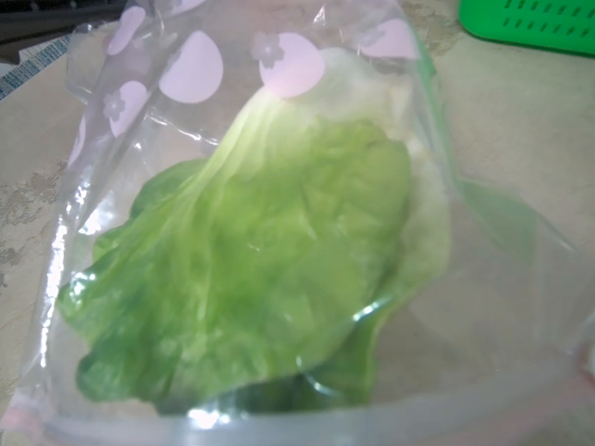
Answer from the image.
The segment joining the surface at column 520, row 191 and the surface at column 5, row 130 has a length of 0.521 m.
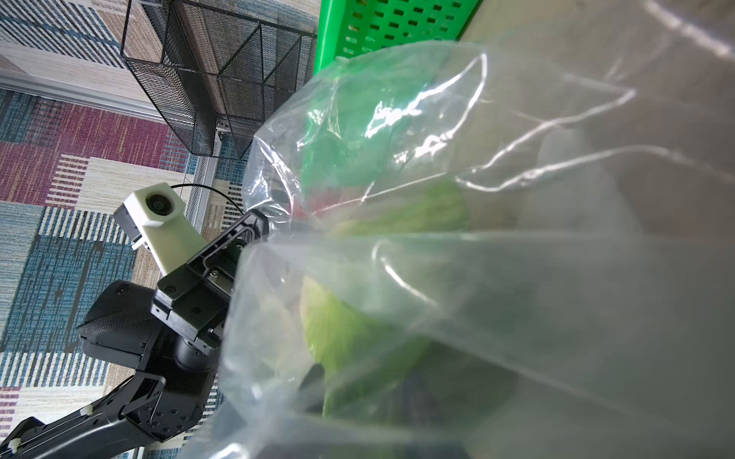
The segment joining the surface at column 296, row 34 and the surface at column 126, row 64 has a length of 0.274 m.
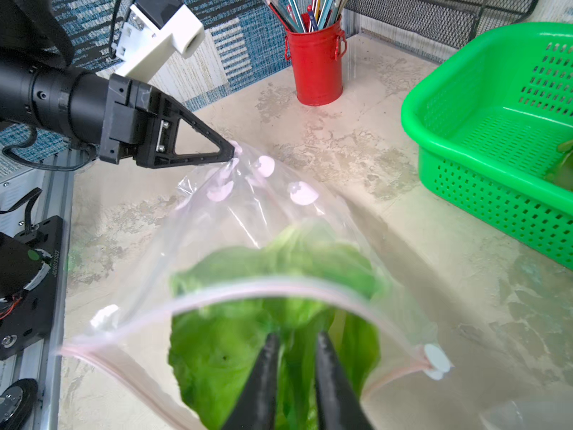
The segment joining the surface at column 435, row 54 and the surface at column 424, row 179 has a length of 0.352 m.
